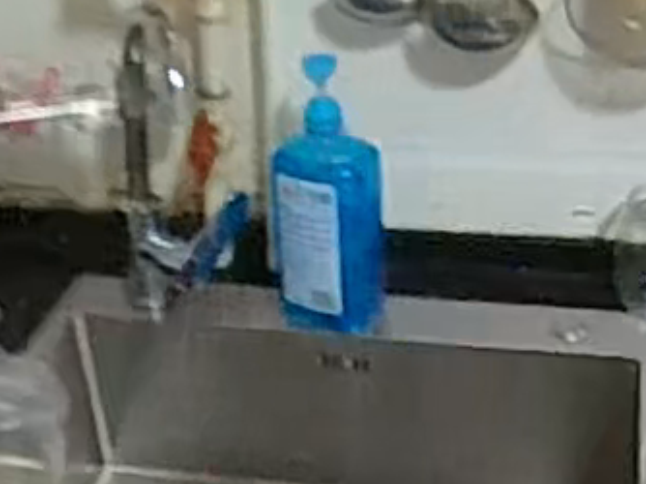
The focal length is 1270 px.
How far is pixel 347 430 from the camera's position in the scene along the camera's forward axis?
1.351m

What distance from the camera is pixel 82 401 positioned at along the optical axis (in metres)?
1.298

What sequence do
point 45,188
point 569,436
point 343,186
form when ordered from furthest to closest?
1. point 45,188
2. point 569,436
3. point 343,186

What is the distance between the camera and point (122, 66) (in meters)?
1.171

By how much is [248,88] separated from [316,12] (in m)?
0.111

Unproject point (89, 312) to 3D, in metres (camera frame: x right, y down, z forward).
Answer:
(-0.235, 0.071, 1.288)

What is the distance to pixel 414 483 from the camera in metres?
1.347

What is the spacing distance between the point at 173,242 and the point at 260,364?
0.610ft

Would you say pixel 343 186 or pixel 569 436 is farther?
pixel 569 436

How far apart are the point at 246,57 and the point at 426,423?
42.8cm

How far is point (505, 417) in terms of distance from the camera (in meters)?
1.316

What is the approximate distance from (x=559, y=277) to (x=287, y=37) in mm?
363

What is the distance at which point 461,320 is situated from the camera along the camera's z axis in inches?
48.81

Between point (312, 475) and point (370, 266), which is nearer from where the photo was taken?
point (370, 266)

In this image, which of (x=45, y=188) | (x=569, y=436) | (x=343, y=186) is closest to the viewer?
(x=343, y=186)

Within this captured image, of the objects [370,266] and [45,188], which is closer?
[370,266]

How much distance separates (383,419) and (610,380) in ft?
0.795

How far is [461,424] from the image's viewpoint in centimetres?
133.2

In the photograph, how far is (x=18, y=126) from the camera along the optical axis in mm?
1133

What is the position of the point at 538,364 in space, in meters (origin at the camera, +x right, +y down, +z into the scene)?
(0.222, 0.126, 1.305)

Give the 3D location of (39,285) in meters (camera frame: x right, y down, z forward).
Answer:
(-0.322, 0.049, 1.450)

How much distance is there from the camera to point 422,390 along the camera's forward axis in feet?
4.393

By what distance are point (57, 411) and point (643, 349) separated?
536mm
